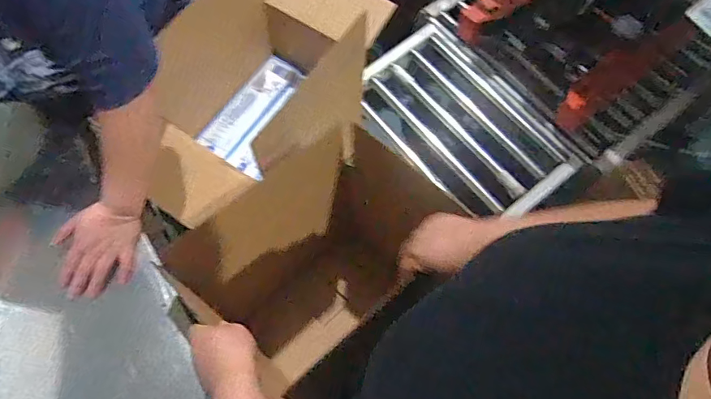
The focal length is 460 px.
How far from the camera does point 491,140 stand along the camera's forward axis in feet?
4.04

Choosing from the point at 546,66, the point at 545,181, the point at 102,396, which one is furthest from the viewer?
the point at 546,66

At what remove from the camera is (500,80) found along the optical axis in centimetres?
130.2

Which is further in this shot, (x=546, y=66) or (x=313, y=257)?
(x=546, y=66)

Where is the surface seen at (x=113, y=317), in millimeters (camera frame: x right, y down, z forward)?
(-351, 171, 662)

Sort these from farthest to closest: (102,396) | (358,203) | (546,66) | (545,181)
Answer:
(546,66)
(545,181)
(358,203)
(102,396)

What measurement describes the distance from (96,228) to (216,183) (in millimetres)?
199

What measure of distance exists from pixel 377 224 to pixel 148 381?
0.56 metres

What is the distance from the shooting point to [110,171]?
28.44 inches

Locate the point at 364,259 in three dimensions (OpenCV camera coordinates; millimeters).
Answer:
(22, 138, 1055)

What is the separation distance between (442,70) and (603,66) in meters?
0.45

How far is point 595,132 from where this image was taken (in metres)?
1.22

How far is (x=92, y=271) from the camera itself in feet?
2.26

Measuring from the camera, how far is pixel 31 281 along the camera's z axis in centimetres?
89.9

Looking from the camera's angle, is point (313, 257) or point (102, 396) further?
point (313, 257)

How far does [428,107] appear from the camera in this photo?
127.6cm

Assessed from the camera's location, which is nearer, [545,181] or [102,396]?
[102,396]

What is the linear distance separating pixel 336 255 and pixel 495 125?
1.897ft

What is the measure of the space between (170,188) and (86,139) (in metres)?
0.17

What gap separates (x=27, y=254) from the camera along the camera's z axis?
0.90 meters

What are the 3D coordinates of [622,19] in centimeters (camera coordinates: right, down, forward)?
(58.3, -39.4, 99.6)

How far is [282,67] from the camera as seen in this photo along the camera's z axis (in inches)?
42.90

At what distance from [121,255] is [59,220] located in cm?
31.5
